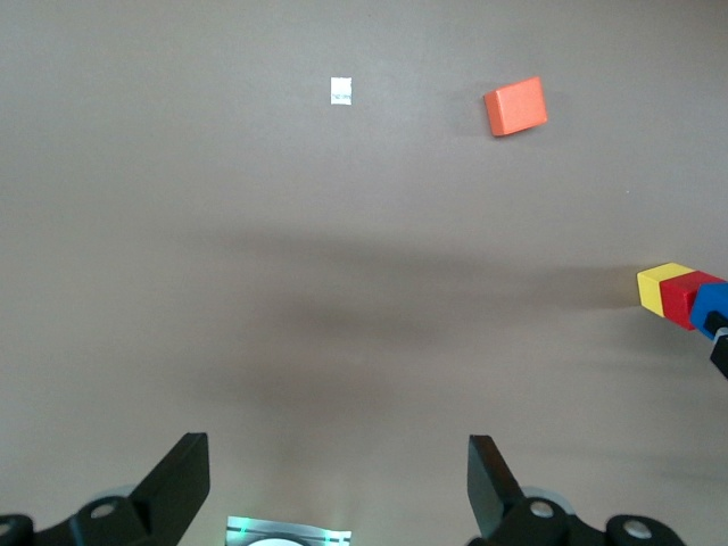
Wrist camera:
Operator: How far does the spot at x=354, y=75 lie from the point of view of this shot?
Robot: About 513 mm.
Operator: Is the spot at x=495, y=47 nearer to the camera than the spot at x=214, y=283, or the other way round?
Robot: The spot at x=495, y=47.
Operator: Could you estimate how far the spot at x=320, y=54 is from the camera?
Robot: About 506 mm.
Operator: Distance, the spot at x=120, y=313 to the spot at x=214, y=283?
Robot: About 141 mm.
Operator: how far is it the spot at x=354, y=75 to the spot at x=320, y=54
Robot: About 46 mm.
Operator: Depth estimate for the spot at x=400, y=200, please.
Robot: About 554 mm.
Operator: Find the depth of the spot at x=120, y=313.
Robot: About 597 mm.
Operator: Find the depth of the spot at x=414, y=139.
Robot: About 533 mm.
